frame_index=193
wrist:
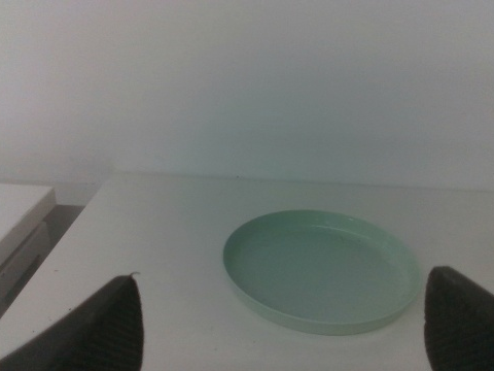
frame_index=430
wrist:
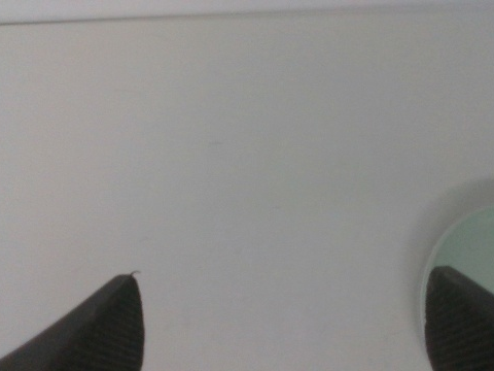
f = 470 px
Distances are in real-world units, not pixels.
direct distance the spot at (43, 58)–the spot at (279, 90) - 20.2 centimeters
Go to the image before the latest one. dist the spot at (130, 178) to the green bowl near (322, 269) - 31.3 centimeters
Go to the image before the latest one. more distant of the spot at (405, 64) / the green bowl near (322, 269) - the spot at (405, 64)
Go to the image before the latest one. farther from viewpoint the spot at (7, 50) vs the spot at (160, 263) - the spot at (7, 50)
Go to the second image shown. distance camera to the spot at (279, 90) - 42.3 centimeters
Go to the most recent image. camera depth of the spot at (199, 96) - 41.1 centimeters
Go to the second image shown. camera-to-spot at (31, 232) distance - 37.1 centimeters
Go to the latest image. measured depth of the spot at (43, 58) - 40.2 centimeters
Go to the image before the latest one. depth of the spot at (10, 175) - 67.7 centimeters
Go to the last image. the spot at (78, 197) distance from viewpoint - 38.0 centimeters
